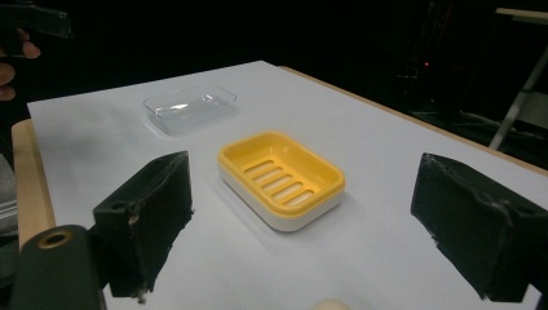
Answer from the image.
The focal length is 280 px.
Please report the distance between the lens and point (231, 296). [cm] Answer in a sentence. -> Point (231, 296) has a depth from the camera of 21.8 centimetres.
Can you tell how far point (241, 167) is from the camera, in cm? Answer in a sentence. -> The camera is separated from point (241, 167) by 33.4 centimetres.
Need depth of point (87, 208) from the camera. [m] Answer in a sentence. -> Point (87, 208) appears at a camera distance of 0.288 metres.
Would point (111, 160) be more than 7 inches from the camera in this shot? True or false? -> true
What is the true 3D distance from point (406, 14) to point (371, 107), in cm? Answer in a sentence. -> Point (406, 14) and point (371, 107) sit about 175.2 centimetres from each other.
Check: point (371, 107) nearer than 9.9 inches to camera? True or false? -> false
